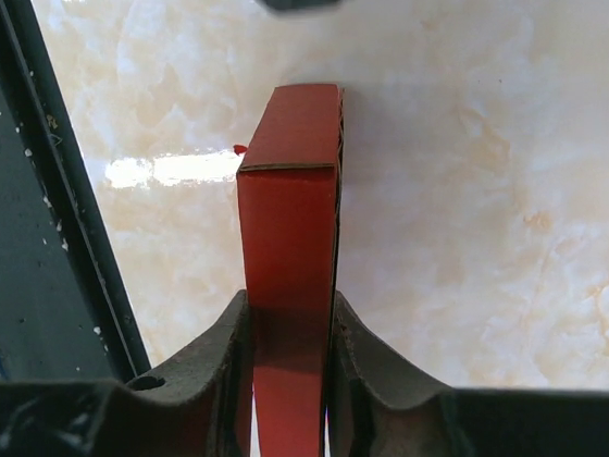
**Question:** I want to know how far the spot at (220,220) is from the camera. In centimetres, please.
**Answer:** About 20.1 centimetres.

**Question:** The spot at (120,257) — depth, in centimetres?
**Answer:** About 20.9 centimetres.

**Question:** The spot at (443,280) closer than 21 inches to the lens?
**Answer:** Yes.

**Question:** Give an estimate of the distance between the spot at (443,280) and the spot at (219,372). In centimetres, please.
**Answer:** About 16.7 centimetres.

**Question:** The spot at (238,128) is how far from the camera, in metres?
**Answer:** About 0.181 metres.

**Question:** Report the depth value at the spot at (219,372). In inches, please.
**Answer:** About 3.1 inches.

